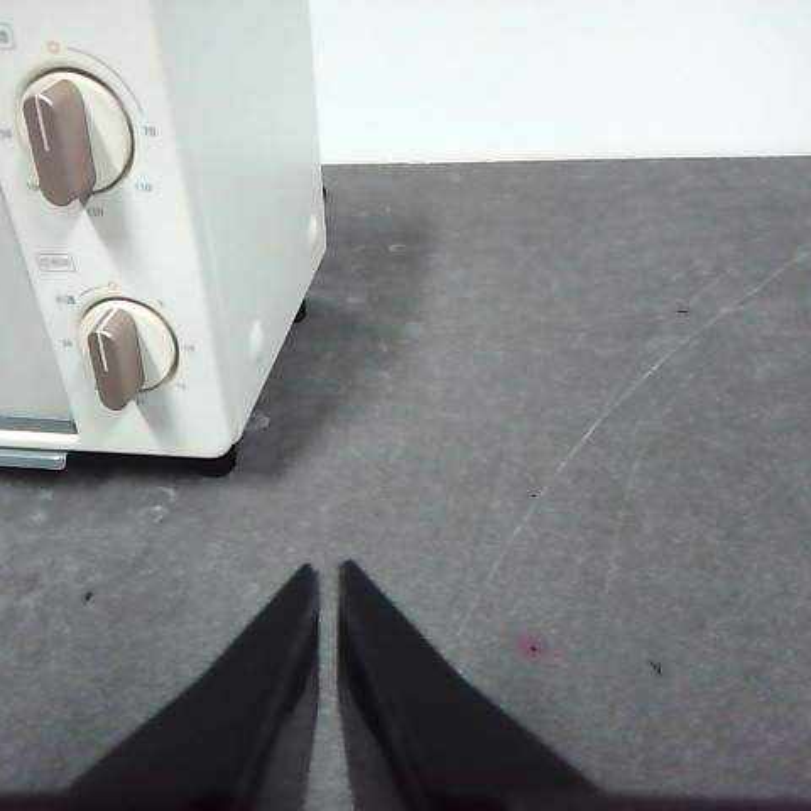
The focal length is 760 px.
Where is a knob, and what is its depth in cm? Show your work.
Location: (76, 127)
Endpoints: (29, 148), (126, 117)
Size in pixels = √((126 − 29)² + (148 − 117)²) = 102 px
True size ≈ 2.9 cm
Distance from the camera = focal length × true size / size in pixels = 760 × 2.9 / 102 = 21.6 cm
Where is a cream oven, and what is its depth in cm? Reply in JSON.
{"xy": [49, 235], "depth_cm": 25.7}
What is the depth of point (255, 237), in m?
0.313
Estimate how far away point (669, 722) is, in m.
0.227
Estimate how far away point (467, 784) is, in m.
0.065
